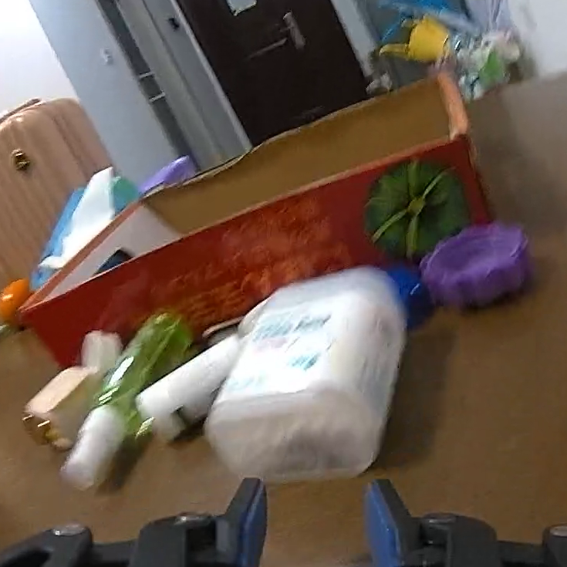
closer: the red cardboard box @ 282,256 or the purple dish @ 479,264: purple dish
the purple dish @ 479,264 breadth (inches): 2
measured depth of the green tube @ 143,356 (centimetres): 33
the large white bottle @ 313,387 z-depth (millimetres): 201
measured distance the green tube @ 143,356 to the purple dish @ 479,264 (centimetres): 20
